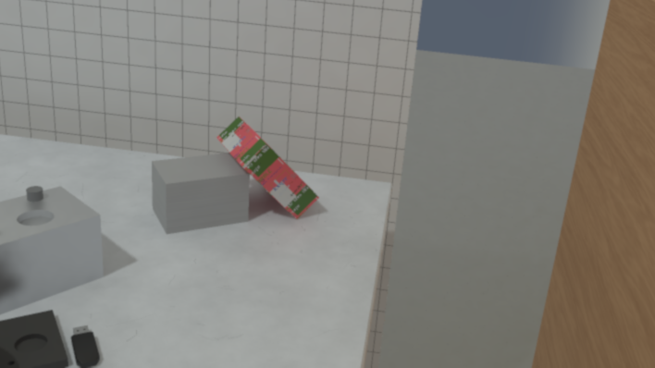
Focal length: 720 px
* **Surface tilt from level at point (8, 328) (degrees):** 0
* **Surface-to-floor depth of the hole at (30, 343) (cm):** 0.5
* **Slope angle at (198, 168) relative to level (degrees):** 0
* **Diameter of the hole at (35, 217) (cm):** 3.2
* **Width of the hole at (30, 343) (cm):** 2.5
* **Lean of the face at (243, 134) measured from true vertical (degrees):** 48
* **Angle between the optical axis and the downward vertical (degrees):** 65
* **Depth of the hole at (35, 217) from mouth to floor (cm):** 0.7
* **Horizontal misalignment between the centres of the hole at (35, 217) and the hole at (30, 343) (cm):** 10.7
